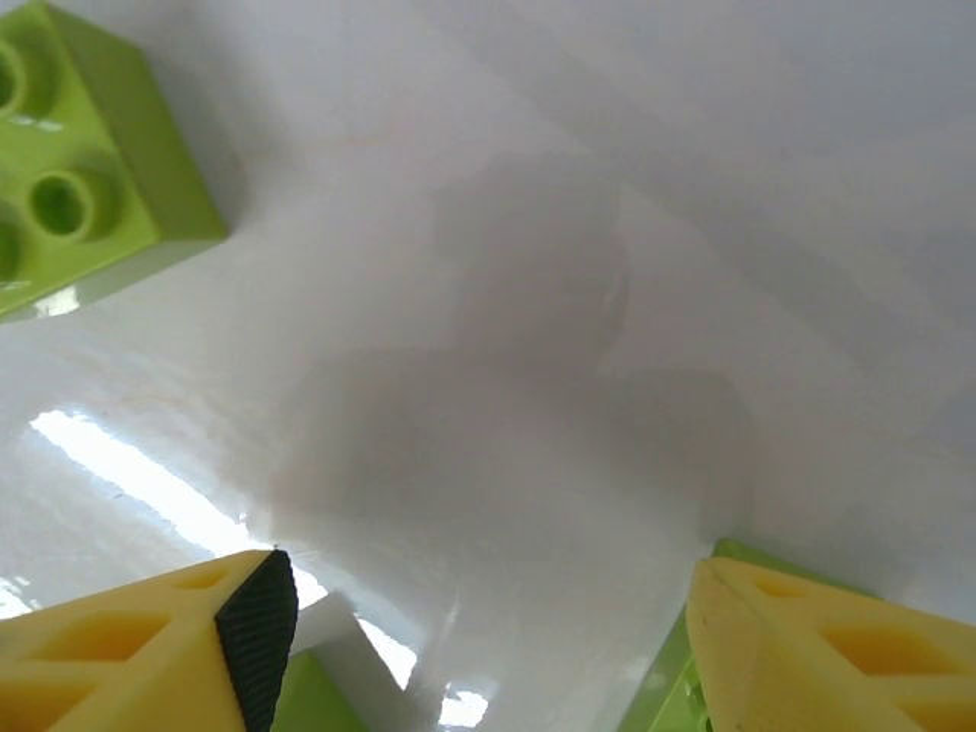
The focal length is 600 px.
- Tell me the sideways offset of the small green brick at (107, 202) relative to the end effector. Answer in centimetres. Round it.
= left by 5
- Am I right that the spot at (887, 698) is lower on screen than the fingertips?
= yes
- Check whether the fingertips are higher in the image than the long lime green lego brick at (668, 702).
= yes
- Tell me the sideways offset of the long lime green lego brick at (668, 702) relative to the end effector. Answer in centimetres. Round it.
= right by 3
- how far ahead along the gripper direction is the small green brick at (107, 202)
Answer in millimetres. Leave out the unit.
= 8
